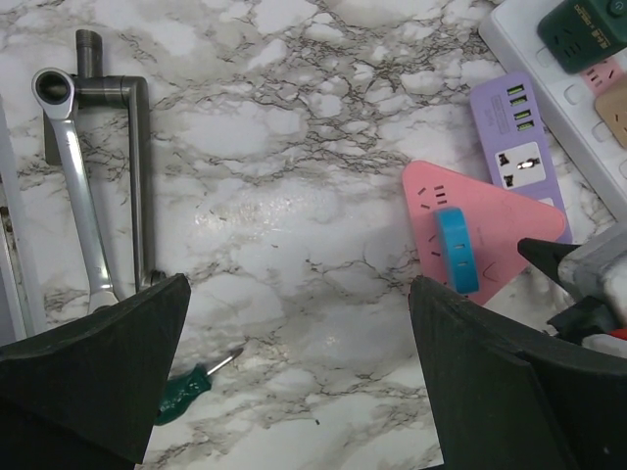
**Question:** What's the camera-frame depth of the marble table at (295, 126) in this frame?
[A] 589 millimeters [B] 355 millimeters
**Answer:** [B]

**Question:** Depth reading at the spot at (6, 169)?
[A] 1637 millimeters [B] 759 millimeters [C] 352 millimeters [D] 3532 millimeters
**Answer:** [C]

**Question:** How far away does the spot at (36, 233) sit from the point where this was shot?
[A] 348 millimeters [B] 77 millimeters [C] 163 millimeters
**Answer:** [A]

